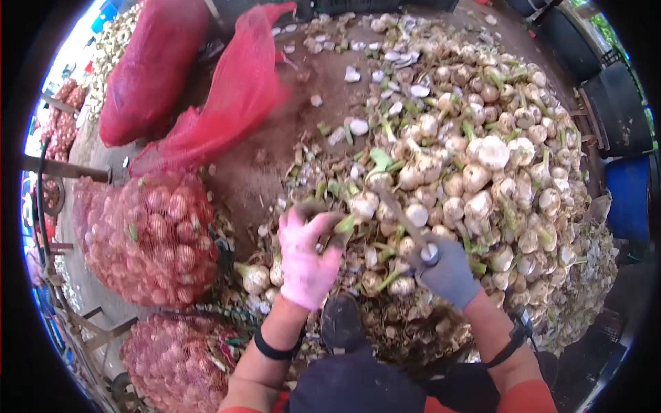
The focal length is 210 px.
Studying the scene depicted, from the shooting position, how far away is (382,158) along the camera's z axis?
0.430m

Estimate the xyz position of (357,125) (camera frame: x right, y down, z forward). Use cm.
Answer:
(3.4, -18.4, 47.8)

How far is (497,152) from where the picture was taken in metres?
0.272

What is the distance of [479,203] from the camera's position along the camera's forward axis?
0.308 m

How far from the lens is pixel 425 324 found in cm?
41.8

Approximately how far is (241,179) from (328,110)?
28.0cm

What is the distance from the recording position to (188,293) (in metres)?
0.336

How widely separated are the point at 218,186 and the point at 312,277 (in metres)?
0.405

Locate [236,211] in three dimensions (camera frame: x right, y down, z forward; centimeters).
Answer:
(-26.4, 1.9, 48.1)

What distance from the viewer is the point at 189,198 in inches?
14.01

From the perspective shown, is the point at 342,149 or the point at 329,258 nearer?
the point at 329,258

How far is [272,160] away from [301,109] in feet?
0.491

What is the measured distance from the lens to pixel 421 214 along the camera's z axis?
0.379 metres

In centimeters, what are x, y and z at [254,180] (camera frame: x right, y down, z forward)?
(-21.6, -5.6, 48.5)

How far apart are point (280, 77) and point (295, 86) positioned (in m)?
0.062

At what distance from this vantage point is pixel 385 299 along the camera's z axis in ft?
1.502

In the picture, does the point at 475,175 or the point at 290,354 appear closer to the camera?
the point at 290,354

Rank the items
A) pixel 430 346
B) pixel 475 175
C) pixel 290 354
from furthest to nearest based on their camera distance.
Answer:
1. pixel 430 346
2. pixel 475 175
3. pixel 290 354

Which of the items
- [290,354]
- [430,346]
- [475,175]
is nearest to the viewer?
[290,354]

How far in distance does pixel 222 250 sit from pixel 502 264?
632mm

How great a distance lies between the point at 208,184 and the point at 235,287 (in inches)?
11.18

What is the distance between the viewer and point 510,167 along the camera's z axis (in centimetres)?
28.3
